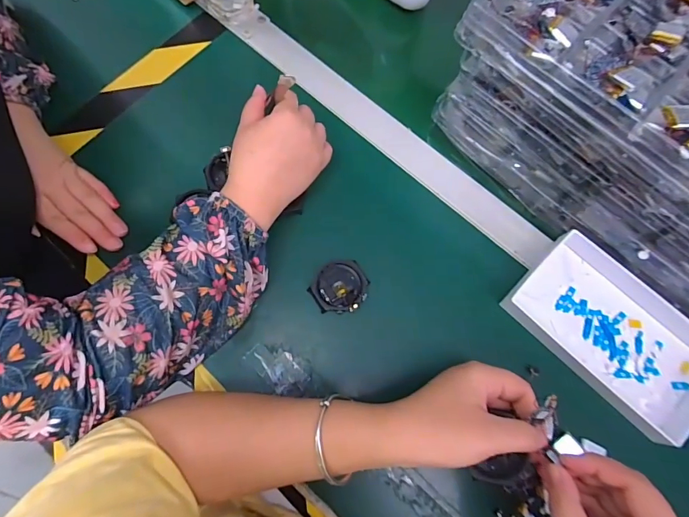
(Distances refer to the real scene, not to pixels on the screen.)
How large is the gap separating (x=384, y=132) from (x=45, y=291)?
39.4 cm

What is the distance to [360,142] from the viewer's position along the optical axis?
44.5 centimetres

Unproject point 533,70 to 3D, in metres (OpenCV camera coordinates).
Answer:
(0.145, -0.146, 0.332)

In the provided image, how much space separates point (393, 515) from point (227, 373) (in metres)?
0.184

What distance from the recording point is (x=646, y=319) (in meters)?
0.415

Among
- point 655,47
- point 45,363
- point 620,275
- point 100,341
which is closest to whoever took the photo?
point 45,363

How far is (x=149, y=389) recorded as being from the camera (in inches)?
12.80

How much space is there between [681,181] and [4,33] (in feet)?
2.048

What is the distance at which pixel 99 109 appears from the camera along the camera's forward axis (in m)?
0.426

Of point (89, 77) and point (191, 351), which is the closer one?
point (191, 351)

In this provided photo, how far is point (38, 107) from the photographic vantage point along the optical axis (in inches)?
15.43

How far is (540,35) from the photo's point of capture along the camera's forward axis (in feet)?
1.100

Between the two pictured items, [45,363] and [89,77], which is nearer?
[45,363]

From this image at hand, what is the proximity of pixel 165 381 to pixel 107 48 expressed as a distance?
382 mm

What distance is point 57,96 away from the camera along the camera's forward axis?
0.420m

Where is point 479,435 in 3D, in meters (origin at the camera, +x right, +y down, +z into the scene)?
(0.086, 0.115, 0.276)

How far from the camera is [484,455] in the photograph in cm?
27.3

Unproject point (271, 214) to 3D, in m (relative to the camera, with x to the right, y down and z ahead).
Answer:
(-0.067, -0.039, 0.364)

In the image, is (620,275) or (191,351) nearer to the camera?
(191,351)

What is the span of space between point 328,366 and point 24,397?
0.756 ft

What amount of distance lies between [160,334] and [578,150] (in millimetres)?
378

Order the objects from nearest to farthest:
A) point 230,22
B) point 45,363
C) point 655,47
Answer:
point 45,363 < point 655,47 < point 230,22

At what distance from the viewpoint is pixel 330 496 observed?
0.345 meters
